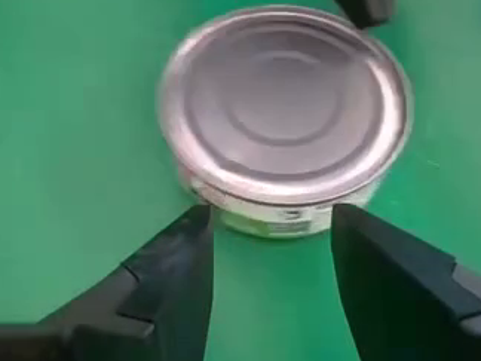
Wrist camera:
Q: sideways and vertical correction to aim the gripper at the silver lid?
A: 7 millimetres to the right, 14 millimetres up.
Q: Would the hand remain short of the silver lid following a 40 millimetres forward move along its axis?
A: Yep.
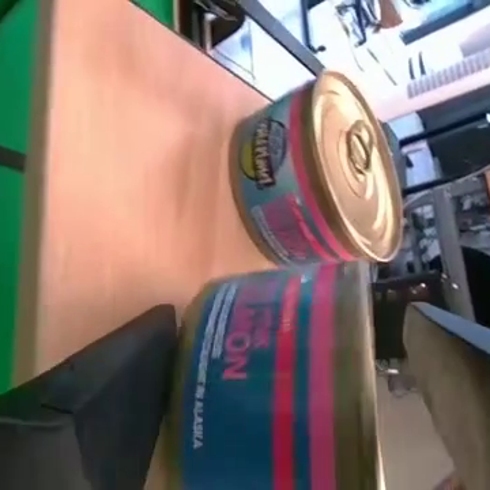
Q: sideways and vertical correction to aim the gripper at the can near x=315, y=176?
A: 11 millimetres to the right, 22 millimetres up.
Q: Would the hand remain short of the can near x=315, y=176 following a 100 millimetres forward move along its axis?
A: Nope.
